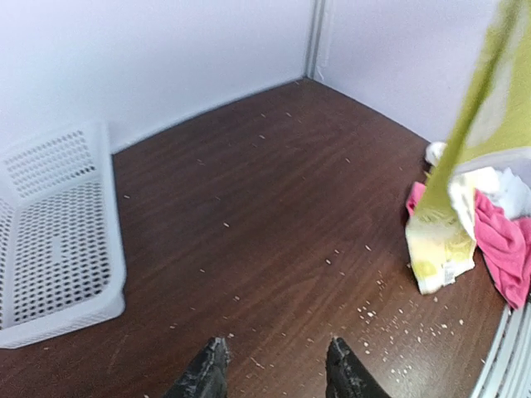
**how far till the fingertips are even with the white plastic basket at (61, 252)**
205 mm.

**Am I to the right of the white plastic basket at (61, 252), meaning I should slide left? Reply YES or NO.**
YES.

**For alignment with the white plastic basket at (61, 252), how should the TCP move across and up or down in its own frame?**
314 mm to the left, 109 mm down.

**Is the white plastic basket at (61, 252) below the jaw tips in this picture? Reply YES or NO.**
NO.

